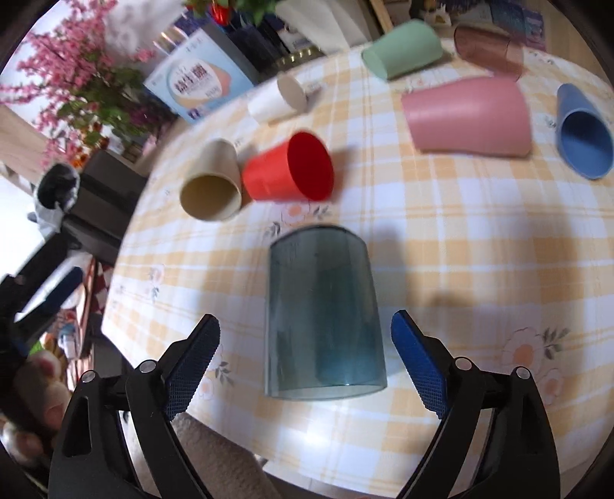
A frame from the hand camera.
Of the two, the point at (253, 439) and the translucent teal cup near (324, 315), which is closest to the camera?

The translucent teal cup near (324, 315) is the nearer one.

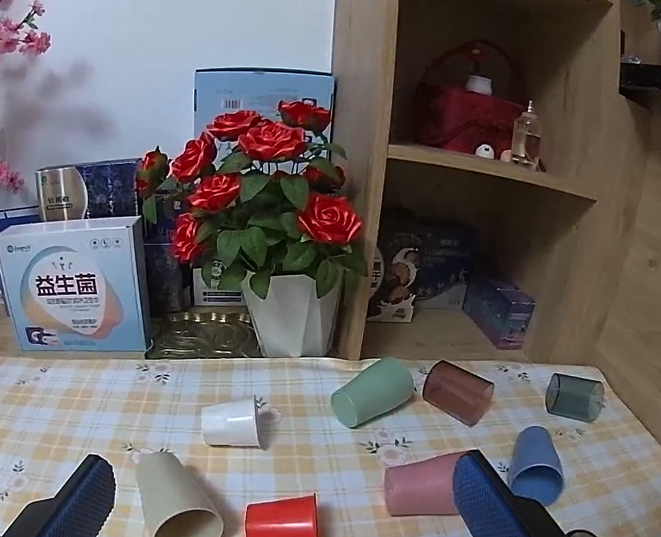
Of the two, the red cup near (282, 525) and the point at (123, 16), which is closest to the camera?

The red cup near (282, 525) is the nearer one.

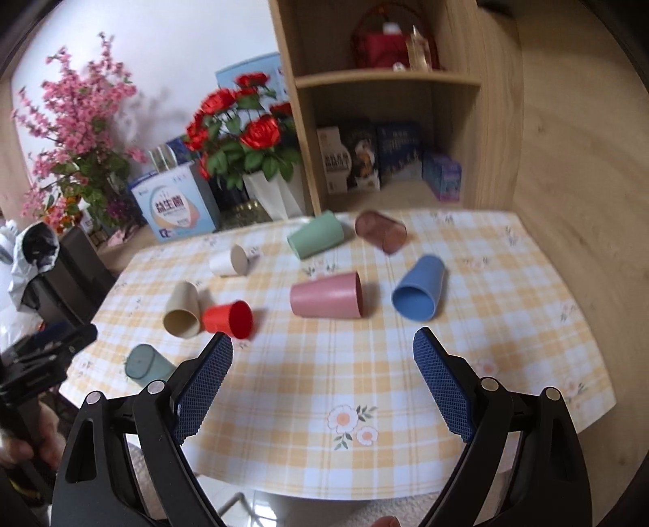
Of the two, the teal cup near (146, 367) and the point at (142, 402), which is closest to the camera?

The point at (142, 402) is the nearer one.

